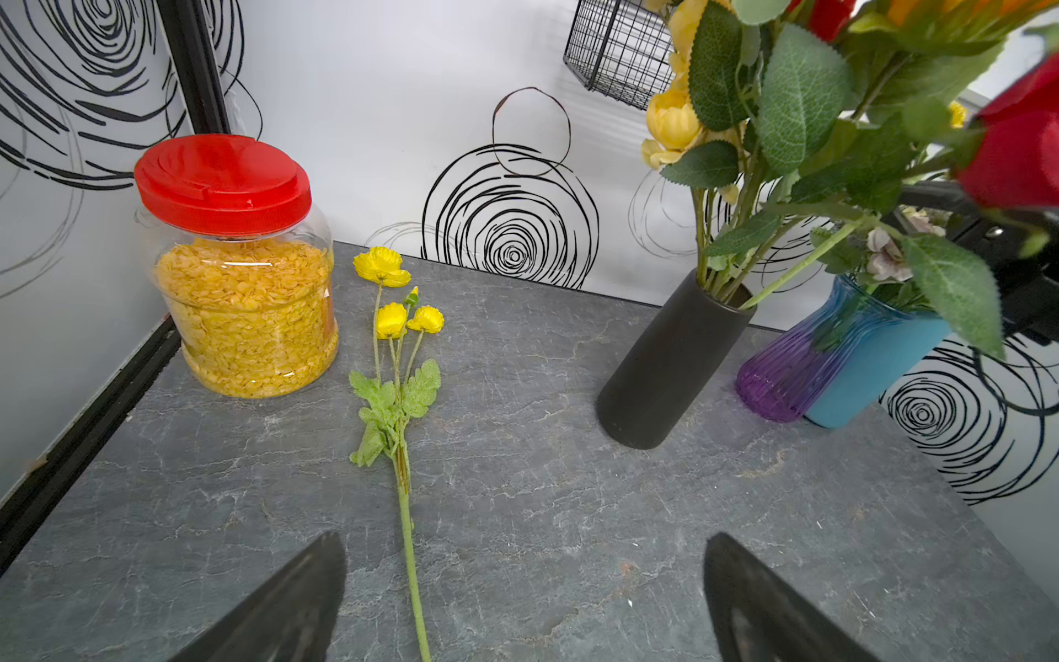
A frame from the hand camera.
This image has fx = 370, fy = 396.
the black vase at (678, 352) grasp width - 8.3 centimeters
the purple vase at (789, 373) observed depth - 54.8 centimeters
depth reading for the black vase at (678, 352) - 38.1 centimeters
